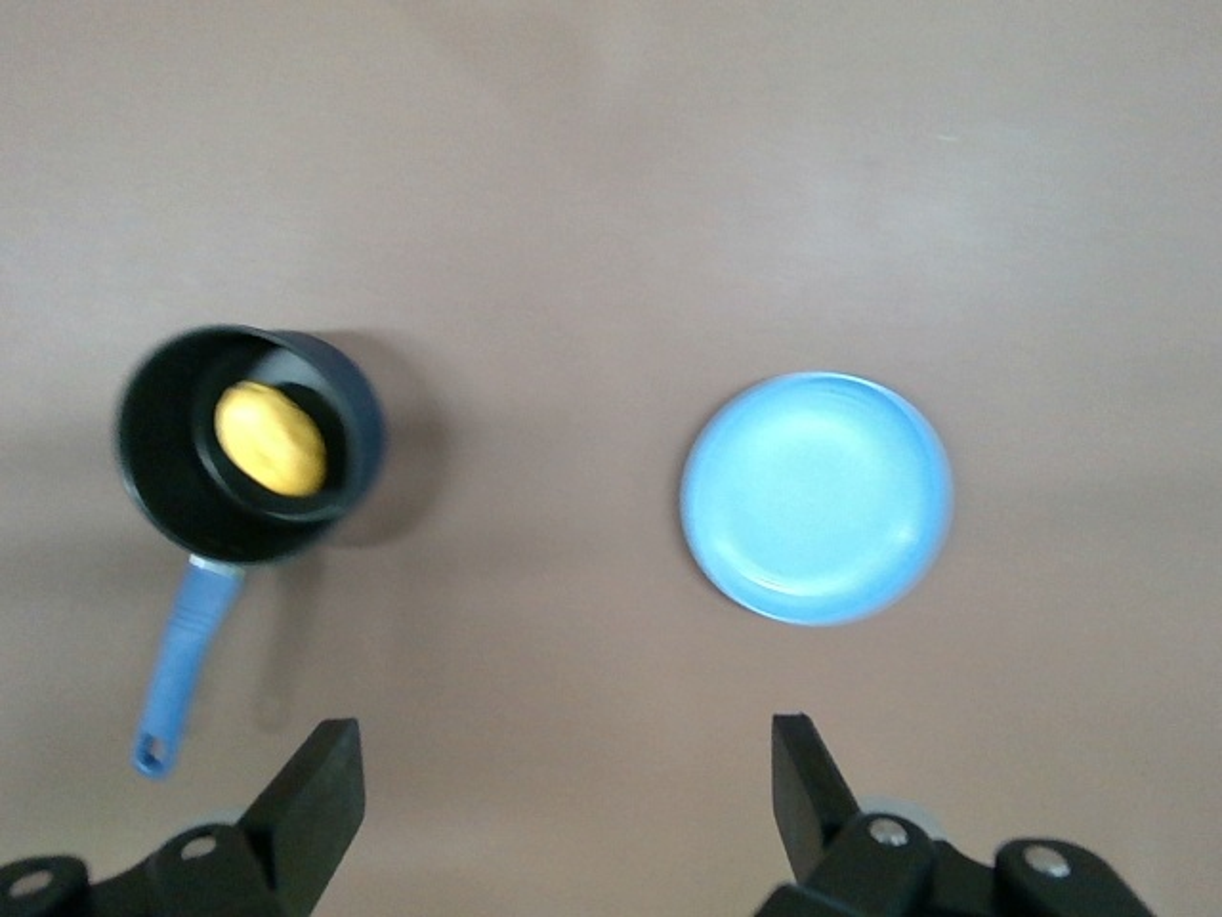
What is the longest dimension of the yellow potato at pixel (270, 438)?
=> approximately 91 mm
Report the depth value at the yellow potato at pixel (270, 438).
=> approximately 529 mm
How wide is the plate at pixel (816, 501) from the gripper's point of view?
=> approximately 207 mm
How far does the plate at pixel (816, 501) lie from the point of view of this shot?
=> approximately 578 mm
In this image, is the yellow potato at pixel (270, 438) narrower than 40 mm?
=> no
